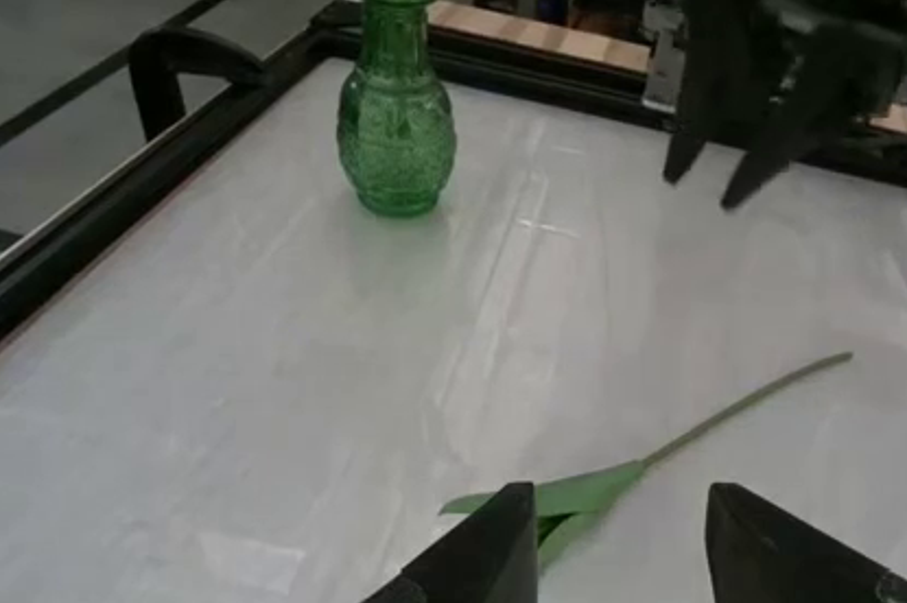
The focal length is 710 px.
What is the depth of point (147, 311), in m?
0.376
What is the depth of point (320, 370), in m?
0.366
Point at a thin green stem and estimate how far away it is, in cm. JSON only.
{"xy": [820, 365], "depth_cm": 42.6}
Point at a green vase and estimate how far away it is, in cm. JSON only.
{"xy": [398, 140], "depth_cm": 42.5}
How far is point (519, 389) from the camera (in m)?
0.377
